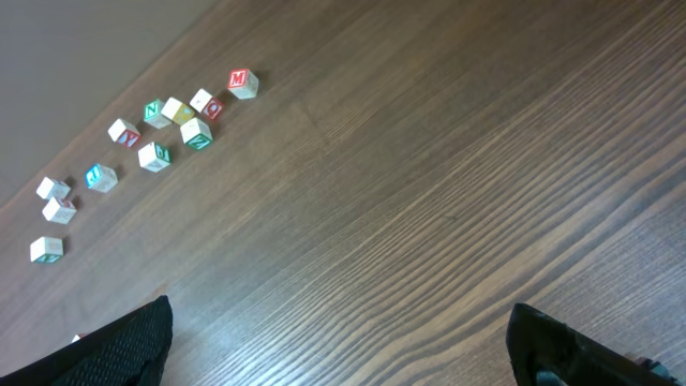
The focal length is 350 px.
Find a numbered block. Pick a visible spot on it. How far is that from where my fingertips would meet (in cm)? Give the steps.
Where the fingertips would meet: pixel (338, 319), depth ≈ 9.5 cm
Numbered block: pixel (243, 82), depth ≈ 49.5 cm
Forward = object depth − fingertip depth = 49.5 − 9.5 = 40.0 cm
Right of the fingertips ≈ -13.6 cm
Down from the fingertips ≈ -19.1 cm
Distance = √(forward² + right² + down²) = √(40.0² + (-13.6)² + (-19.1)²) = 46.4 cm
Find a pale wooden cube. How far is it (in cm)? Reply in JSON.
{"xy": [54, 188], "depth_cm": 57.8}
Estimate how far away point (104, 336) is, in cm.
7.0
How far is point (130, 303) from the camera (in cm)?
48.2
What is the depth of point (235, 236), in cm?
45.6
